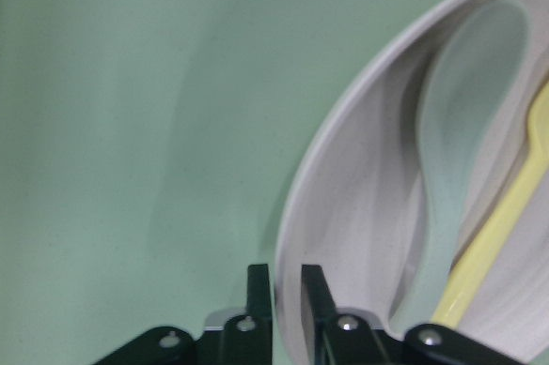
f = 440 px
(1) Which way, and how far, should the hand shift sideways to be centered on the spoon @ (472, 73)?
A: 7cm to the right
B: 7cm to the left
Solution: A
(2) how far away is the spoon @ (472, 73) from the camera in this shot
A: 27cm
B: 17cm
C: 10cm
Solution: B
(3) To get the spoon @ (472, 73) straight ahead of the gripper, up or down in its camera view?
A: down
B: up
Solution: B
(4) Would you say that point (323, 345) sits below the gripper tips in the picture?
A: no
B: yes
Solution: B
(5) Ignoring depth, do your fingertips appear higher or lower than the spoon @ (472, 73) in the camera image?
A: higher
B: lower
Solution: B
